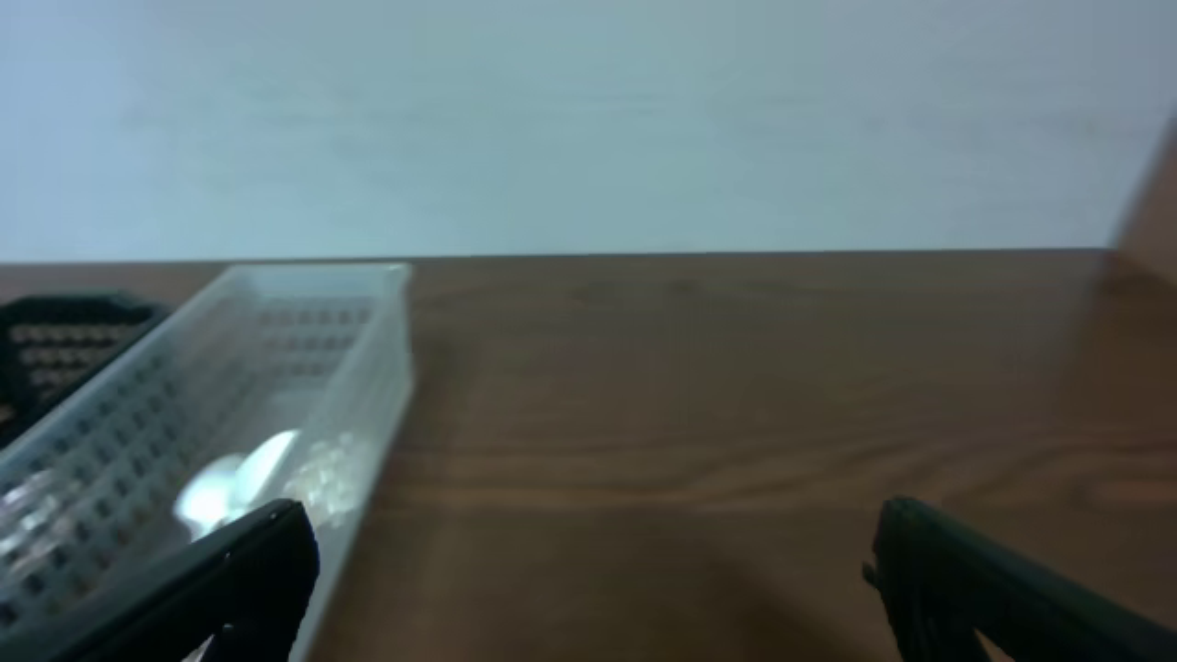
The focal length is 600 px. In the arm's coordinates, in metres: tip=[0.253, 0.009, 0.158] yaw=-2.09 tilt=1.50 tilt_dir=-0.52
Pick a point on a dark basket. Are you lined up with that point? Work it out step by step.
Dark basket: pixel (67, 331)
Where the gripper would land if it went straight down: below the image
Offset right in the image ≈ -0.320 m
Offset up in the image ≈ 0.247 m
Image right, in the arm's axes = (cos(yaw), sin(yaw)) = (cos(-2.09), sin(-2.09)) = (-0.496, -0.868)
Image up, in the arm's axes = (-sin(yaw), cos(yaw)) = (0.868, -0.496)
Move = offset right · image right + offset up · image up = -0.320 · (-0.496, -0.868) + 0.247 · (0.868, -0.496) = (0.373, 0.155) m
Target = tip + move = (0.253, 0.009) + (0.373, 0.155) = (0.626, 0.164) m
Distance to move = √(0.373² + 0.155²) = 0.404 m
Lined up (within 0.02 m)? 0.404 ≥ 0.02, so no
